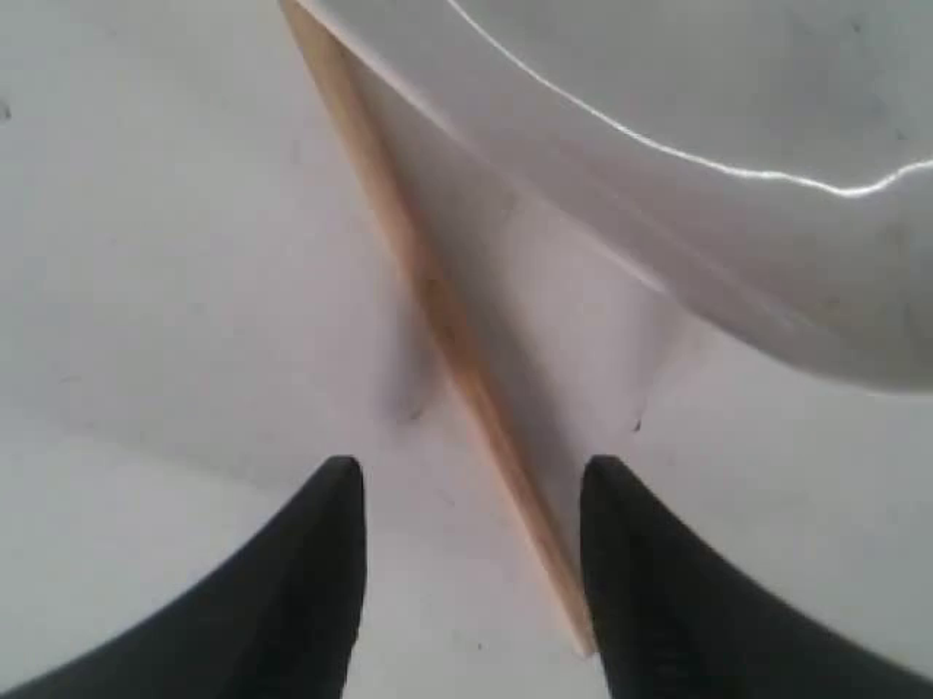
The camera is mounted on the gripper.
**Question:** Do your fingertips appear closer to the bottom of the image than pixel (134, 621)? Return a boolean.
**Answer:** False

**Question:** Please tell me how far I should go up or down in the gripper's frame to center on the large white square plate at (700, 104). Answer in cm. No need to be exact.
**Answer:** 6 up

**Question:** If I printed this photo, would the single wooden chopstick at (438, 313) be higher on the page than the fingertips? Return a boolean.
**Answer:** True

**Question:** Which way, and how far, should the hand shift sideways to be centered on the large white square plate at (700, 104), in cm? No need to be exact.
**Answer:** 4 right

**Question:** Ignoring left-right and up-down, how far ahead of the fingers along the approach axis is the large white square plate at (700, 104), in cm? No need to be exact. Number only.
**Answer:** 5

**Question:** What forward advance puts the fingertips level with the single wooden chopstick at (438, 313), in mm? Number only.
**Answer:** 25

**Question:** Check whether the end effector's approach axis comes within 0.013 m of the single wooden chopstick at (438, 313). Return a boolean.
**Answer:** False

